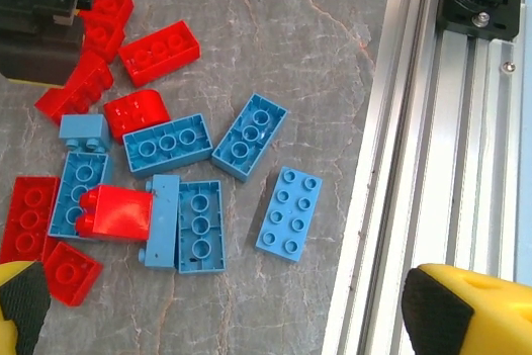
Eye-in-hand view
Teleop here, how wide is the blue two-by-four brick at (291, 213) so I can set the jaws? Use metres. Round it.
About 0.03 m across.

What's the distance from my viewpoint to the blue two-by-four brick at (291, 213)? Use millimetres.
Looks like 286 mm.

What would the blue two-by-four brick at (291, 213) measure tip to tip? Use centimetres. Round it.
6 cm.

